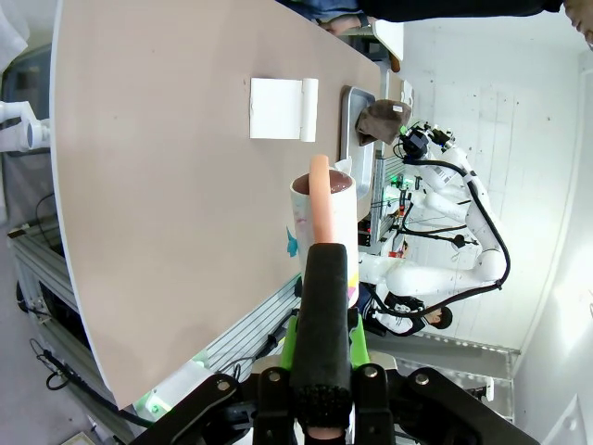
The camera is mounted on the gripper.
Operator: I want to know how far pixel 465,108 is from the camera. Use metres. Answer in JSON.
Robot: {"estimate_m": 3.23}
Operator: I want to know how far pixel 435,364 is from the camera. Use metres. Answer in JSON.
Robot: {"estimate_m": 3.59}
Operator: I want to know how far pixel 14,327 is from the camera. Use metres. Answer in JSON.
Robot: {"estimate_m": 0.81}
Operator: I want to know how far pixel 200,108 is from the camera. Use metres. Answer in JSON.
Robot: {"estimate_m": 0.43}
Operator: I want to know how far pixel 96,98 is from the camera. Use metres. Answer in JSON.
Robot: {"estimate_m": 0.29}
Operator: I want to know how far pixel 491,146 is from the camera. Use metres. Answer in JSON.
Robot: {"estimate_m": 3.22}
